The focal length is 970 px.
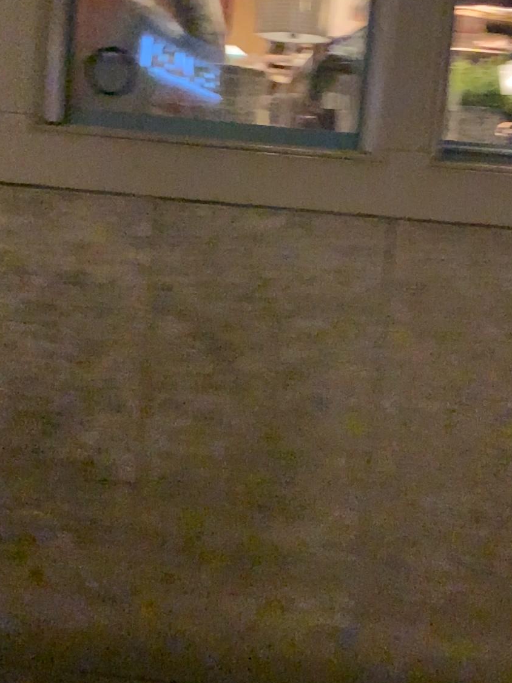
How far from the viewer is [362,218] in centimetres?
250

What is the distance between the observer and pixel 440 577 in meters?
2.62

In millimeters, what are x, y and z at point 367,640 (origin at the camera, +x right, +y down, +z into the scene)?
(299, 803, 2630)

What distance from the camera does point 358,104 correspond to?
2704 millimetres

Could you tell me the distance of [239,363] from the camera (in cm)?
252

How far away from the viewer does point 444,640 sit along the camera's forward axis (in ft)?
8.66

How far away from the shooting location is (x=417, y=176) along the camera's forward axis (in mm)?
2510

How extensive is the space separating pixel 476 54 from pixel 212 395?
148 cm

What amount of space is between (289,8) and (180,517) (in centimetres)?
143

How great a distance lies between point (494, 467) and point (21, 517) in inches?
49.4

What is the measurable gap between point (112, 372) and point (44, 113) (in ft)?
2.24

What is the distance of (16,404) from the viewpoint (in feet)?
8.21

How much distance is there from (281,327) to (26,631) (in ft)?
3.43

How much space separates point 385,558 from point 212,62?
1.43m

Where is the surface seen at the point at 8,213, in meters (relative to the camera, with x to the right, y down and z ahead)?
(-0.63, -0.33, 2.45)

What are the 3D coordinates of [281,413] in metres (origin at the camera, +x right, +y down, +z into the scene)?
(0.07, 0.19, 2.54)

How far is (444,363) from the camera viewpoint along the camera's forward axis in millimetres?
2556

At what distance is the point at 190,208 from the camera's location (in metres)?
2.48
